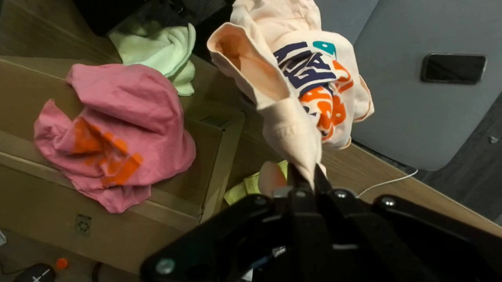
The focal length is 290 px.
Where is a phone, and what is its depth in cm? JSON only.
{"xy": [453, 68], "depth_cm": 79.1}
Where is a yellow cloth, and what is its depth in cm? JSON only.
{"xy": [246, 188], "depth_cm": 78.6}
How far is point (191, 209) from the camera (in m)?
0.54
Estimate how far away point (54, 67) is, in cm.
57.3
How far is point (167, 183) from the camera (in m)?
0.53
